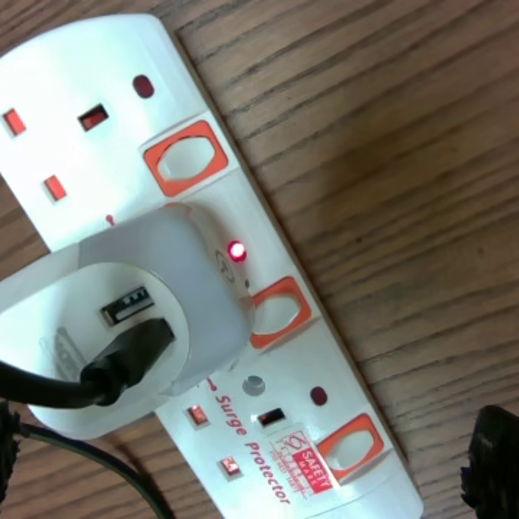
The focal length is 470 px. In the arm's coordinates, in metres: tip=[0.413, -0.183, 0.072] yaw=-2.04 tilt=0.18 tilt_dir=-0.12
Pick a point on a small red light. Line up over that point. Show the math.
Small red light: pixel (238, 251)
Going straight down, the gripper lands at: (258, 324)
Error right in the picture ≈ -0.006 m
Error up in the picture ≈ 0.023 m
Picture right, in the arm's axes = (cos(yaw), sin(yaw)) = (cos(-2.04), sin(-2.04)) = (-0.452, -0.892)
Picture up, in the arm's axes = (-sin(yaw), cos(yaw)) = (0.892, -0.452)
Move = error right * picture right + error up * picture up = -0.006 * (-0.452, -0.892) + 0.023 * (0.892, -0.452) = (0.023, -0.005) m
Goal = tip + move = (0.413, -0.183) + (0.023, -0.005) = (0.436, -0.188) m
Length of the move = sqrt(0.023^2 + (-0.005)^2) = 0.024 m
Lined up before moving (within 0.02 m)? 0.024 >= 0.02, so no
